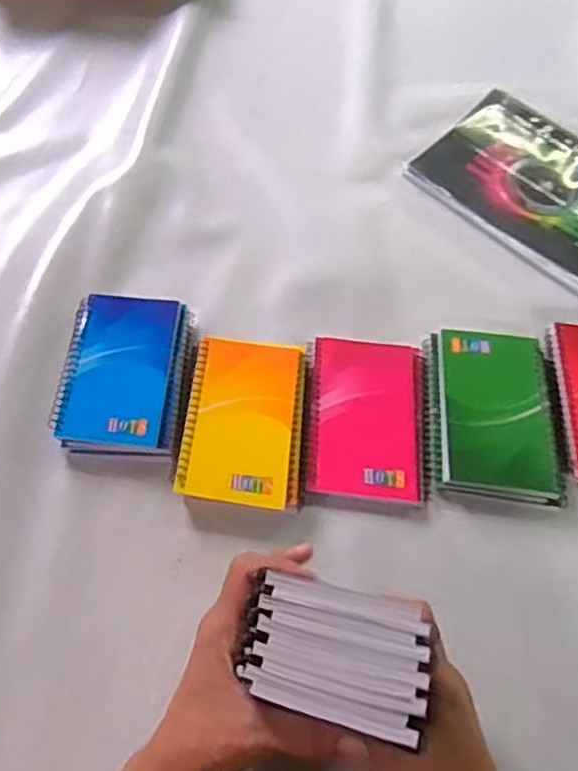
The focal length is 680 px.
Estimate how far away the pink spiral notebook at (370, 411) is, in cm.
54.5
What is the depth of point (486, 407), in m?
0.534
